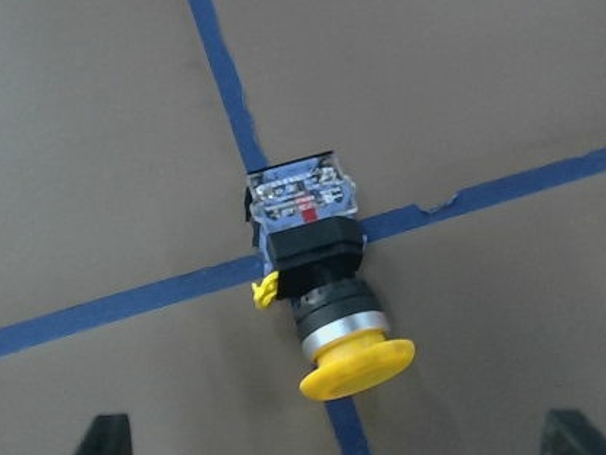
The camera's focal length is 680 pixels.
> Find the button and give the pixel.
(318, 293)
